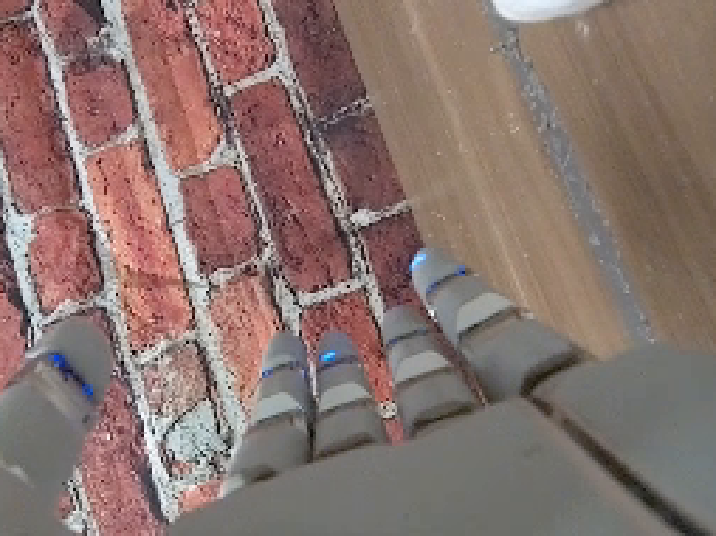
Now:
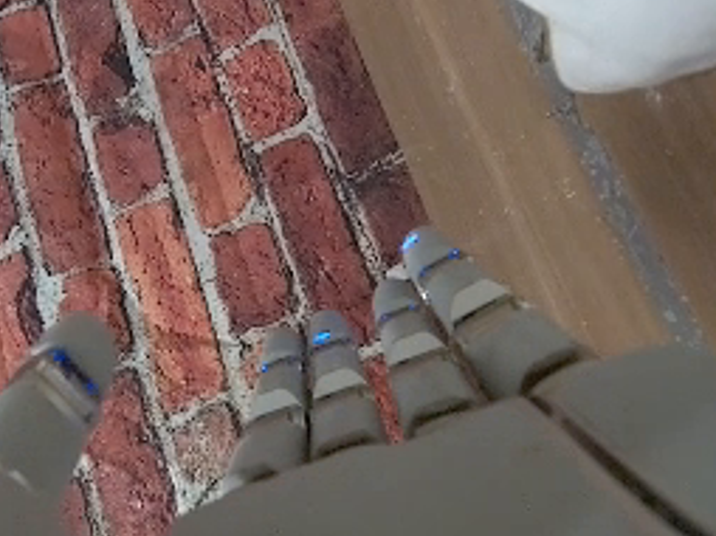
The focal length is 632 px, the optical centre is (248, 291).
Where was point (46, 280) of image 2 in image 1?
[16, 220]
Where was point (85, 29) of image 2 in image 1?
out of view
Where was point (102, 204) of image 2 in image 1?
[72, 145]
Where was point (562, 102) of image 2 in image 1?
[505, 37]
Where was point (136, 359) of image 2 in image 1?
[105, 297]
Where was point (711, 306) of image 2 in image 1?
[629, 228]
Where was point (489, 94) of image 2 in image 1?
[445, 33]
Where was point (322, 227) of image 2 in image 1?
[290, 170]
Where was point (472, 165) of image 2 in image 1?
[430, 106]
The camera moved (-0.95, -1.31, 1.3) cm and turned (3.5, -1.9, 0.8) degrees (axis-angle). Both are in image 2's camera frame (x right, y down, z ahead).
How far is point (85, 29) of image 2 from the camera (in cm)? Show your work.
Match in image 1: out of view, so can't triangulate
Depth ≈ 63.9 cm
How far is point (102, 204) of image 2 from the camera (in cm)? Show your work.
Match in image 1: (72, 145)
Lens distortion: small, but non-square pixels can throw off triangulation
Depth ≈ 58.2 cm
